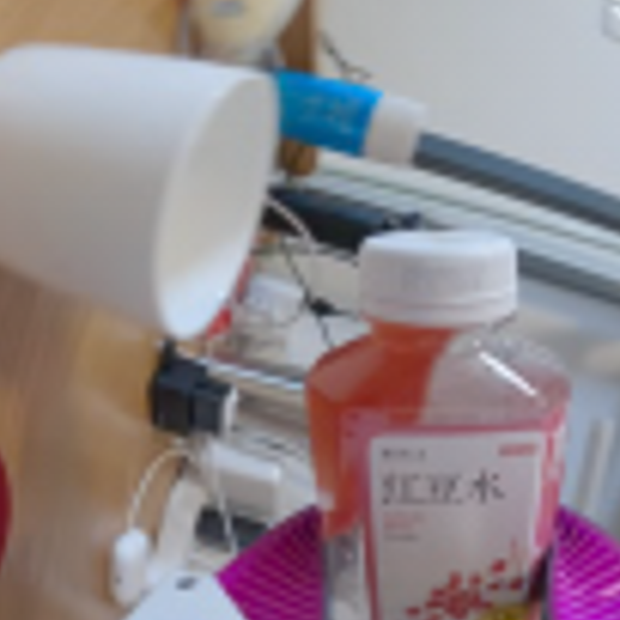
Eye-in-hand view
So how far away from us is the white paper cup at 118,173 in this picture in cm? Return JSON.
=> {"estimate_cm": 11}
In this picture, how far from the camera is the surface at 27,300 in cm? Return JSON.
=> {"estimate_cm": 19}
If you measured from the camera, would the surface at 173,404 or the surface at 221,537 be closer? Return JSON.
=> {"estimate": "surface at 173,404"}
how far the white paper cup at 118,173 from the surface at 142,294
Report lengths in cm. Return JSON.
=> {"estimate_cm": 3}
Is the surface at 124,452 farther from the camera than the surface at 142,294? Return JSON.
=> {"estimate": true}
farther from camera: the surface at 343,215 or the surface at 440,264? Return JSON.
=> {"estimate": "surface at 343,215"}
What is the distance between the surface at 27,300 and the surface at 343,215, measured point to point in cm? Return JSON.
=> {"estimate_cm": 26}
